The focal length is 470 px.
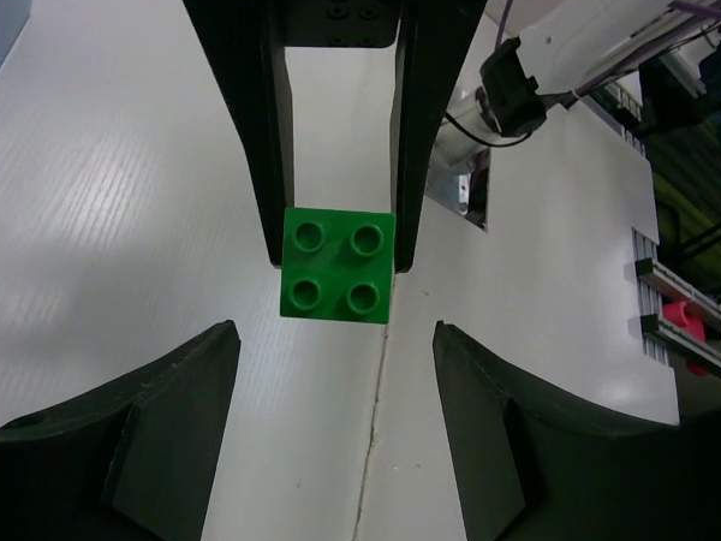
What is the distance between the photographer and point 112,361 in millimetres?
332

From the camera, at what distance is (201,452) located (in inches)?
4.57

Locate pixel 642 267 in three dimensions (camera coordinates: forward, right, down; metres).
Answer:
(0.828, 0.495, -0.005)

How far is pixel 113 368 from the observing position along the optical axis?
33.1 centimetres

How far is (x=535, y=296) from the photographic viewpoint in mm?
636

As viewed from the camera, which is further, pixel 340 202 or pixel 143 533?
pixel 340 202

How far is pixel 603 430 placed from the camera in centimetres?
6.5

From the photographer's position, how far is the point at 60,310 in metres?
0.322

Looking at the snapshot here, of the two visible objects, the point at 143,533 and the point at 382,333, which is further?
the point at 382,333

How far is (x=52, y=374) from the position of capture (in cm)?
30.9

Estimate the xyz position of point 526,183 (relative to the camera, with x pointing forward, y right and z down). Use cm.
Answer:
(70.2, 24.7, -12.9)

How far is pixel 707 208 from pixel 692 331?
3363mm

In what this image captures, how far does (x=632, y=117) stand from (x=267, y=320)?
3.277 feet

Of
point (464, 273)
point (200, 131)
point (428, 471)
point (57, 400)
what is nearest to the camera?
point (57, 400)

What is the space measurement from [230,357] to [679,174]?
4.065 m

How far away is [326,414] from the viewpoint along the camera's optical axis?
1.366ft

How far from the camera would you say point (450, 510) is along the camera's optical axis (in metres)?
0.458

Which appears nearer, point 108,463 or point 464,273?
point 108,463

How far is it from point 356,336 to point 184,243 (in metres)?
0.180

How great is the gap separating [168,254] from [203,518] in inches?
11.52

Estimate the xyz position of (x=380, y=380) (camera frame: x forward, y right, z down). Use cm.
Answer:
(45.8, 1.9, 10.7)

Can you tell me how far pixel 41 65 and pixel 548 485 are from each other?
1.460 feet

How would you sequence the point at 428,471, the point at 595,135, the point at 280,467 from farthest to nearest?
the point at 595,135, the point at 428,471, the point at 280,467
